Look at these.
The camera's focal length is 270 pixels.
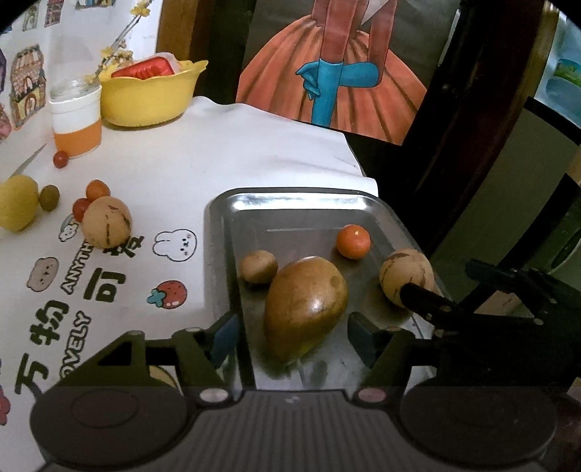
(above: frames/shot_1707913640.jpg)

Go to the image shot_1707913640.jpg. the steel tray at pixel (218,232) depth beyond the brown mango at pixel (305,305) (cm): 8.4
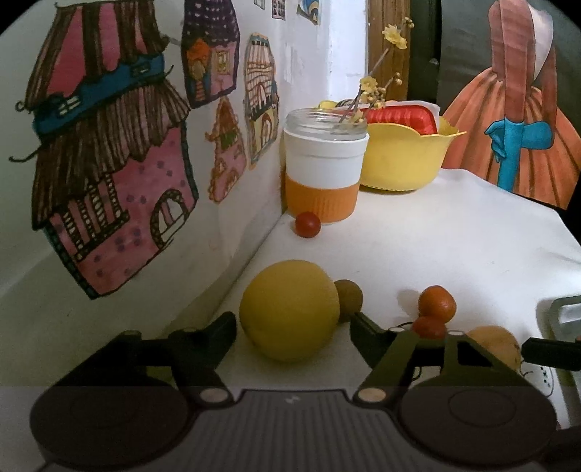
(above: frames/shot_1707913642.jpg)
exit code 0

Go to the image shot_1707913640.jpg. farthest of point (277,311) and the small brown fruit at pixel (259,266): small brown fruit at pixel (259,266)
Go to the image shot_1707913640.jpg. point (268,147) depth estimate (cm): 40.1
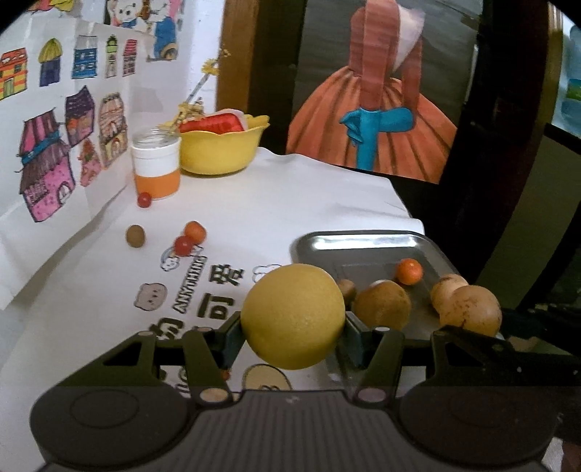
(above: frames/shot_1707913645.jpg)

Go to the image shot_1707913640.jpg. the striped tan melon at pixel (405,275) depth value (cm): 20.4
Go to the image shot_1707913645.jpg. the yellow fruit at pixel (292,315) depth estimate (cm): 12.3
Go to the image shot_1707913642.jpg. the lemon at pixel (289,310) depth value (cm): 12.8
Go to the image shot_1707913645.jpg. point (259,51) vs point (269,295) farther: point (259,51)
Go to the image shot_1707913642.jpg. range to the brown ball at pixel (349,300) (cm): 17.2
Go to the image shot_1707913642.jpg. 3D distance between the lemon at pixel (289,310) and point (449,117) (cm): 71.6
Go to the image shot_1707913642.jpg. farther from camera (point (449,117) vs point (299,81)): point (449,117)
